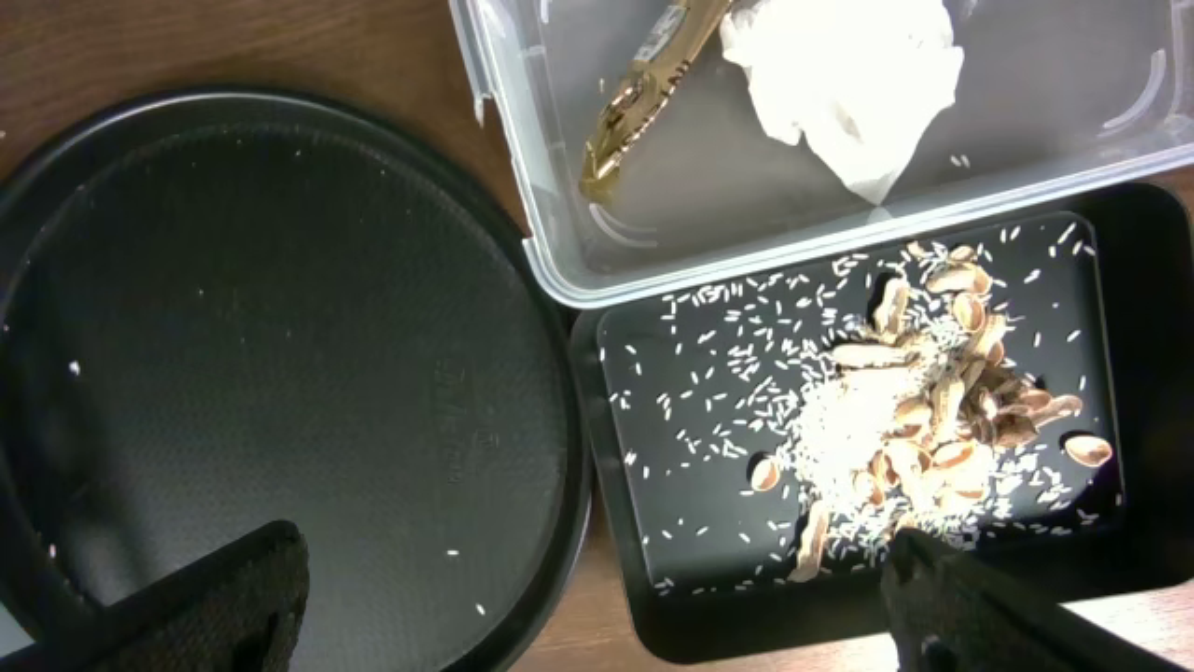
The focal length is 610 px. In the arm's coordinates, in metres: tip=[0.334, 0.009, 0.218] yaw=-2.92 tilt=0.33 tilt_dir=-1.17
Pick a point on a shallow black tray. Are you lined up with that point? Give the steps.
Shallow black tray: at (1122, 559)
Where the gripper would land: (619, 358)
Gap right in the image ≈ 0.253 m
Gap up in the image ≈ -0.095 m
Image right, in the arm's axes = (cos(yaw), sin(yaw)) = (cos(-2.92), sin(-2.92)) = (-0.976, -0.220)
Image up, in the arm's axes = (-sin(yaw), cos(yaw)) = (0.220, -0.976)
Move = gap right × image right + gap up × image up = 0.253 × (-0.976, -0.220) + (-0.095) × (0.220, -0.976) = (-0.268, 0.037) m
Goal = tip + move = (0.334, 0.009) + (-0.268, 0.037) = (0.066, 0.046) m
Length of the move = √((-0.268)² + 0.037²) = 0.271 m
Lined up (within 0.02 m)? 0.271 ≥ 0.02, so no
